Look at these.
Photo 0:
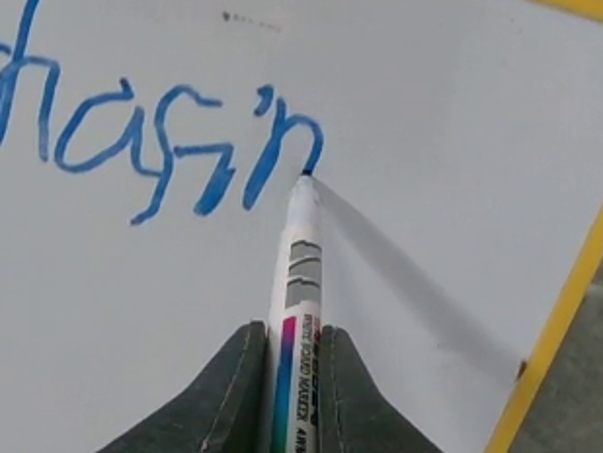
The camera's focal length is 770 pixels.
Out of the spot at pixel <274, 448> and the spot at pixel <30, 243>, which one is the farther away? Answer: spot at pixel <30, 243>
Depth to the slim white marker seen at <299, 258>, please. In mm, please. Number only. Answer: 161
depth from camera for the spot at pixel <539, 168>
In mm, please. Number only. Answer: 197
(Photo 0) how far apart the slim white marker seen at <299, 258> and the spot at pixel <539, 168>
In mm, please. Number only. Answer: 74
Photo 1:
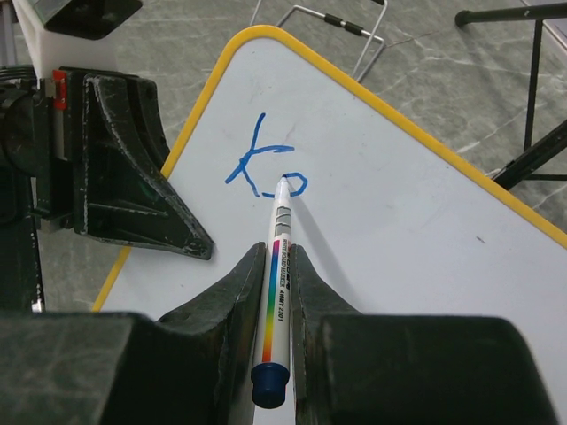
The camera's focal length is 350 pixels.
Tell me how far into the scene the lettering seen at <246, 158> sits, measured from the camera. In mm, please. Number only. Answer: 205
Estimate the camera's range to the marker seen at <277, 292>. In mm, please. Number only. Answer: 113
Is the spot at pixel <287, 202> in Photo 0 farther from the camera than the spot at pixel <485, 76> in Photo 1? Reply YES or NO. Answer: NO
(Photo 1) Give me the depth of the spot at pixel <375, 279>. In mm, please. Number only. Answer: 207
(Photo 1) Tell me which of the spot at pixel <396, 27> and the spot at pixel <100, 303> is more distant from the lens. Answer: spot at pixel <396, 27>
